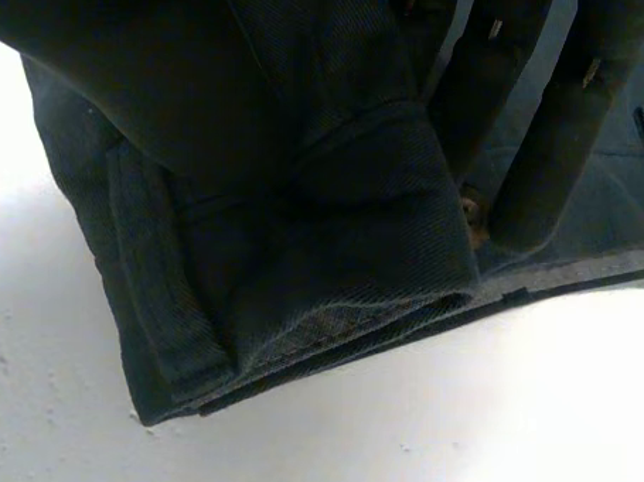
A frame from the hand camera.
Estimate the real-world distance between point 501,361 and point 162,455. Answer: Around 10.5 centimetres.
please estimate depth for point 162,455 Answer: Around 16.3 centimetres.
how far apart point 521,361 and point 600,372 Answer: Around 3.1 centimetres.
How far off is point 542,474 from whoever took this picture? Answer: Around 16.6 centimetres.
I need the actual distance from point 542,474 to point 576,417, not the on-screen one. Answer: Around 2.1 centimetres.
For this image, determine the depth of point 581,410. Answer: Around 17.4 centimetres.
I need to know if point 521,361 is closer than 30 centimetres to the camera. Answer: Yes.
